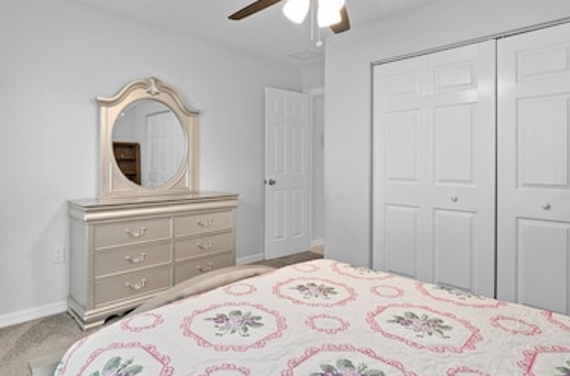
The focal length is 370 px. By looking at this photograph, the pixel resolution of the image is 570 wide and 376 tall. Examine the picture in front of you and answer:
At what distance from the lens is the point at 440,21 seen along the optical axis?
109 inches

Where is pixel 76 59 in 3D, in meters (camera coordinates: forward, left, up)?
(2.71, 1.62, 0.99)

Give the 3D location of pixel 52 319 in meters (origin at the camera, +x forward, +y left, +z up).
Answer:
(2.61, 1.69, -0.94)

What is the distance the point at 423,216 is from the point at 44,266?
289cm

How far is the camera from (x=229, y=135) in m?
3.86

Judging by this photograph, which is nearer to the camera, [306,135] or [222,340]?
[222,340]

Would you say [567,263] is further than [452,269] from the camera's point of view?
No

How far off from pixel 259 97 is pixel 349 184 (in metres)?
1.54

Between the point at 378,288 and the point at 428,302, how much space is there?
206 mm

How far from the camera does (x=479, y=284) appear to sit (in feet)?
9.05

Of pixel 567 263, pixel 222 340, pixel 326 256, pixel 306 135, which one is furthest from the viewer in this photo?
pixel 306 135

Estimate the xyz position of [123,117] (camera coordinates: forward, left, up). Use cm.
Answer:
(299, 136, 60)

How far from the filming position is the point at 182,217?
3011 mm

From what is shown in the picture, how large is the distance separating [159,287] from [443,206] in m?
2.26

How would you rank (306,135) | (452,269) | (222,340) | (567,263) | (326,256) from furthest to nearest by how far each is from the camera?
(306,135) → (326,256) → (452,269) → (567,263) → (222,340)

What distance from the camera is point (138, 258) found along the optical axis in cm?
274

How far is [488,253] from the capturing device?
8.90ft

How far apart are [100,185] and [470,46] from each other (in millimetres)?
2976

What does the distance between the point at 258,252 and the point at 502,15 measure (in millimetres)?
3100

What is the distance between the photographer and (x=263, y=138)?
166 inches

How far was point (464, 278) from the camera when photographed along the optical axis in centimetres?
283

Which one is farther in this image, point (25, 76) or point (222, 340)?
point (25, 76)

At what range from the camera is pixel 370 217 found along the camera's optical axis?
3.25 m
